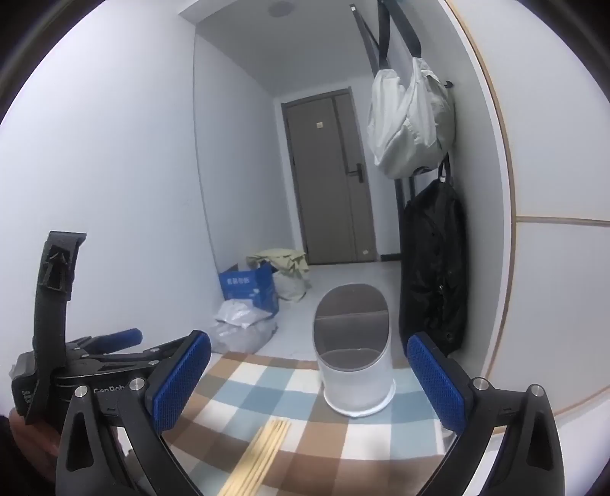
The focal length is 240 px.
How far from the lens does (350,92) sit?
2.029m

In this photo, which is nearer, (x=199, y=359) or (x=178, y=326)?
(x=199, y=359)

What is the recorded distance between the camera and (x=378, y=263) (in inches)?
94.33

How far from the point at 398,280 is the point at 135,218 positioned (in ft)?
6.123

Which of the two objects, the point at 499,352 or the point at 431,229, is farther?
the point at 431,229

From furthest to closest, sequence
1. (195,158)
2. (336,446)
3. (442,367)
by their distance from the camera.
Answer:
1. (195,158)
2. (336,446)
3. (442,367)

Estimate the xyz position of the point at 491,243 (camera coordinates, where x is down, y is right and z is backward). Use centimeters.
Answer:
(-3.9, 31.0, -31.4)

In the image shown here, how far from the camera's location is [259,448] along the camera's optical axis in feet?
0.809

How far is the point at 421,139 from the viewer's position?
34.3cm

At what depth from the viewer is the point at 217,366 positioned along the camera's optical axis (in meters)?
0.446

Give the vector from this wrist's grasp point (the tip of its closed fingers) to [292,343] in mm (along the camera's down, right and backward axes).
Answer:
(381, -96, -1087)

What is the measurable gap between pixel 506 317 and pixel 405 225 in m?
0.361

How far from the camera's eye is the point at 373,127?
0.486 metres

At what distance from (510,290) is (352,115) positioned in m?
2.467

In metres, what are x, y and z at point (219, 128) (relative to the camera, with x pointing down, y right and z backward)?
(-1.017, -0.668, -1.432)

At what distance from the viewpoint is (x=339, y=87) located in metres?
2.039

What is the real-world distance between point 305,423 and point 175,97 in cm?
165.5

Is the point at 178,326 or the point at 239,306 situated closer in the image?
the point at 178,326

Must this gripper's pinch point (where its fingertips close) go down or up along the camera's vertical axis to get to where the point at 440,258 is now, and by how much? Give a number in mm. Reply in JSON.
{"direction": "up", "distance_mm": 51}

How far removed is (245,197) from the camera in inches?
69.26

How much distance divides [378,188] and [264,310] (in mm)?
1688

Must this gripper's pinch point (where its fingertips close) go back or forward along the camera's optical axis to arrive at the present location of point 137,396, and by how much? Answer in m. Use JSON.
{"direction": "back", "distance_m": 0.074}

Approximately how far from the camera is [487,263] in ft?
1.117

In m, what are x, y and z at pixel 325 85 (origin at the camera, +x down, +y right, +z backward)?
(-2.029, 0.174, -2.076)

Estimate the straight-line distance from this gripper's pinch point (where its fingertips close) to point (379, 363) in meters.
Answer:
0.176

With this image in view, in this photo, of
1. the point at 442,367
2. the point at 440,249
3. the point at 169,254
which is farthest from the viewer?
the point at 169,254

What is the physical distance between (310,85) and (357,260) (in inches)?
83.61
